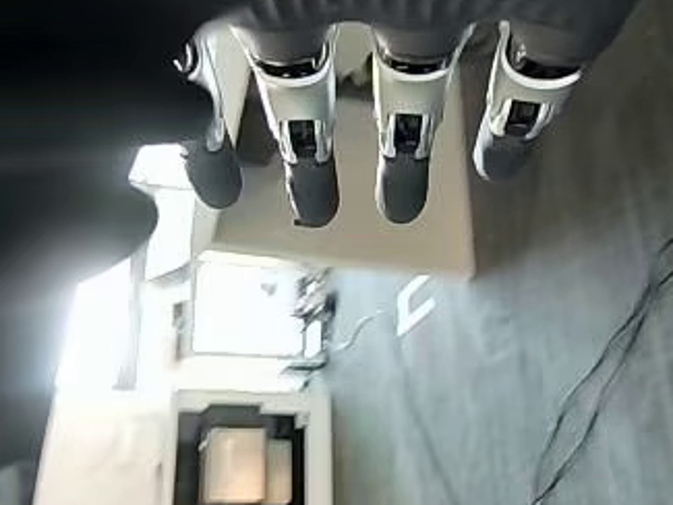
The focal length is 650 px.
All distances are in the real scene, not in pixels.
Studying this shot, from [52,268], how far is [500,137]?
120 mm

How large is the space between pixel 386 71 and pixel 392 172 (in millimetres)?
35

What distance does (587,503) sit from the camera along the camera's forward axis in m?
1.156

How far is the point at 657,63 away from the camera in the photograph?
3.736 feet

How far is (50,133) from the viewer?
0.062 metres

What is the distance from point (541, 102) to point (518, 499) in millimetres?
1412

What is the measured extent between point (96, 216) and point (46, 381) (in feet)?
0.074

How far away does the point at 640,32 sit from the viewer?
119.4 cm

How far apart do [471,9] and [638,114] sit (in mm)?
1206

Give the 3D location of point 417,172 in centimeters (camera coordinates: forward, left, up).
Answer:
(17.7, -2.2, 2.1)

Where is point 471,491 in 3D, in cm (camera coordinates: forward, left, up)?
(159.4, -34.1, -60.6)

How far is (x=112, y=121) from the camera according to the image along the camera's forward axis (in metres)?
0.067

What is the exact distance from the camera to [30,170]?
0.205ft

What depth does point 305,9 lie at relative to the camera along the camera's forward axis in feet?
0.314

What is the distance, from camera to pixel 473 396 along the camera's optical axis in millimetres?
1643

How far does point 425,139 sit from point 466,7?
2.90 inches

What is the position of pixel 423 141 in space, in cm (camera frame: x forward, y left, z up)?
(16.6, -2.2, 2.8)

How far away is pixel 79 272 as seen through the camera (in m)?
0.071
